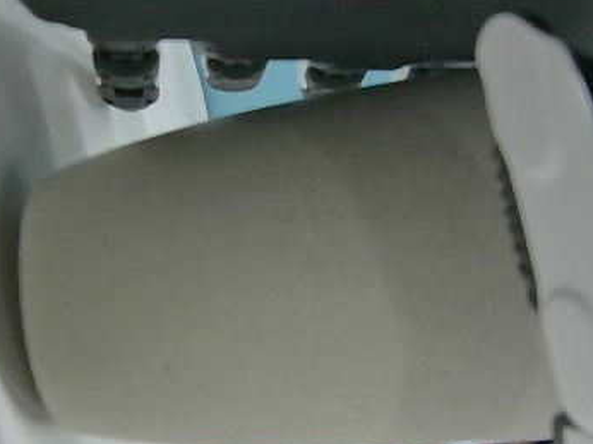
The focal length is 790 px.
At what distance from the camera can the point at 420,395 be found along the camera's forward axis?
0.12 m

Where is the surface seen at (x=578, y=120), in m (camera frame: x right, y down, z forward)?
(0.026, -0.009, 0.075)

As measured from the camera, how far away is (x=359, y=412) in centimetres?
12.0

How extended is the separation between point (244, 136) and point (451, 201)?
34mm

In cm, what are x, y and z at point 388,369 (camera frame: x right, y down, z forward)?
(1.3, 2.2, 11.7)

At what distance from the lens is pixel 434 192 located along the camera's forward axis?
11.4cm

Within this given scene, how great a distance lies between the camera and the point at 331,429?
12.3cm

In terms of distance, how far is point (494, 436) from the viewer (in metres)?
0.12

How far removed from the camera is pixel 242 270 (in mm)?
119

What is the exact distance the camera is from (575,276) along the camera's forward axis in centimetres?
8.1

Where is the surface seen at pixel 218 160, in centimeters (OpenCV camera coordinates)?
(-1.2, -1.0, 12.5)

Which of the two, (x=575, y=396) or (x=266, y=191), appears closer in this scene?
(x=575, y=396)

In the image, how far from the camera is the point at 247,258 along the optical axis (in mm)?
119

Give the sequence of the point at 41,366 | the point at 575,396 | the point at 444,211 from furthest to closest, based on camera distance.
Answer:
the point at 41,366, the point at 444,211, the point at 575,396

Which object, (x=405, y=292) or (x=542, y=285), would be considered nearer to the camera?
(x=542, y=285)

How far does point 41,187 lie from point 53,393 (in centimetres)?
3.7

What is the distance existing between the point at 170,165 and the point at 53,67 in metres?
0.10

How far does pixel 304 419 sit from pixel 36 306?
0.05m

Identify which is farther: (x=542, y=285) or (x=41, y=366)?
(x=41, y=366)

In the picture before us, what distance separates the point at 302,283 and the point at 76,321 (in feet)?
0.13

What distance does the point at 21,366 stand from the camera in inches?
5.97

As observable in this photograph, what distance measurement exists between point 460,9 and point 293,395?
0.06 meters

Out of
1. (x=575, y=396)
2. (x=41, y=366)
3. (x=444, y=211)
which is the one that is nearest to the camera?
(x=575, y=396)
